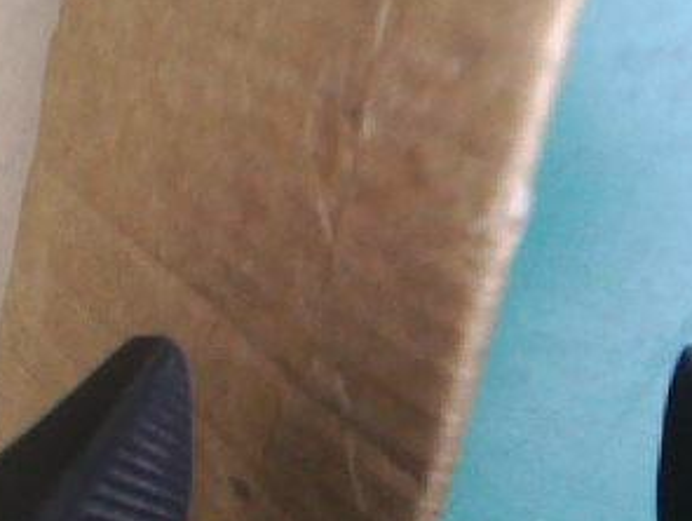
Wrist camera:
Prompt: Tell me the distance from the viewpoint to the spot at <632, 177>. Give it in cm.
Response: It's about 20.3 centimetres away.

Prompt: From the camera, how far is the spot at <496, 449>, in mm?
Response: Depth: 219 millimetres.

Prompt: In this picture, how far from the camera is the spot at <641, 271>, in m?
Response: The depth is 0.208 metres.

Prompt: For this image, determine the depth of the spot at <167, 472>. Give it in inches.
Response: Looks like 4.6 inches.

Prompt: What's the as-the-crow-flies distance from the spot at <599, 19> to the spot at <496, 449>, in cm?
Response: Roughly 8.1 centimetres.

